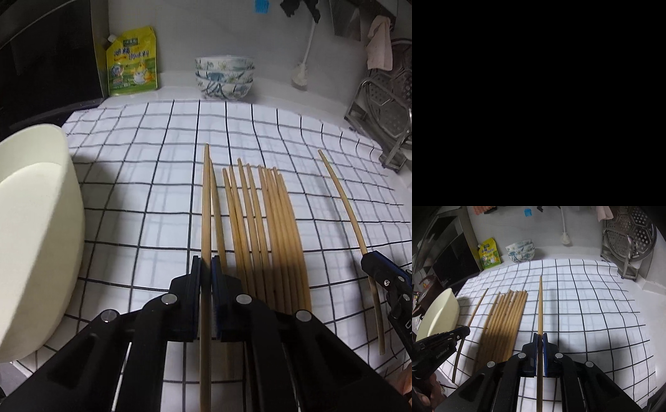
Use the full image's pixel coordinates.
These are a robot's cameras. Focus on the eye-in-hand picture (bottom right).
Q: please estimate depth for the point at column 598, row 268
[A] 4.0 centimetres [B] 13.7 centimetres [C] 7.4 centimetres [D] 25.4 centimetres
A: D
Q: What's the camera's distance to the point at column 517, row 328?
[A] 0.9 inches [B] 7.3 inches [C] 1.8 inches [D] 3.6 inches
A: B
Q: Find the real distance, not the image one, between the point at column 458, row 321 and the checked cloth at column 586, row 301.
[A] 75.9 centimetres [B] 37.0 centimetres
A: B
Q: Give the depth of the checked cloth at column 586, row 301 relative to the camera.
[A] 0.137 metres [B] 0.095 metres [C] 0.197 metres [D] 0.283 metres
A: C
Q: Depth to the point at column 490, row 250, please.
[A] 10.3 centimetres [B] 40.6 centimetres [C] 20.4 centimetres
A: B
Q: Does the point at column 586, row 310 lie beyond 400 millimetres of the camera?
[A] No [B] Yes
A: A
